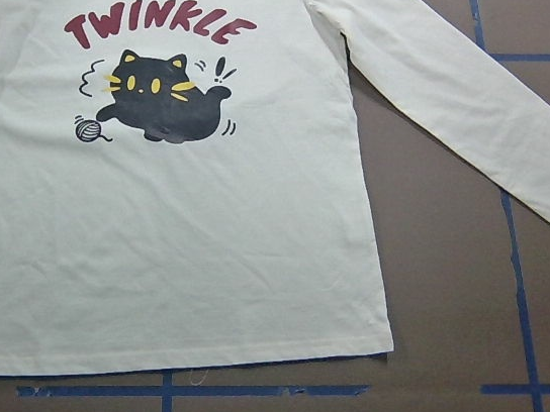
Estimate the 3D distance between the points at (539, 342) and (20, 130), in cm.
64.1
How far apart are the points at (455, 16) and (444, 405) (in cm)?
48.5
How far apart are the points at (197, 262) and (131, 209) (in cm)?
9.8
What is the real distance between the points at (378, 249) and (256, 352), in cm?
18.6
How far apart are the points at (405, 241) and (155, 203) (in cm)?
29.5
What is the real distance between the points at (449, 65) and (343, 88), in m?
0.142
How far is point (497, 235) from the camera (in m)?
0.822
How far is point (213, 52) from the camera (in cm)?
90.0
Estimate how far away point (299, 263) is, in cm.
80.7
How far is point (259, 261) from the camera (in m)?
0.810
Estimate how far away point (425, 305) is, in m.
0.794
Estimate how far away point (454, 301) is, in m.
0.794
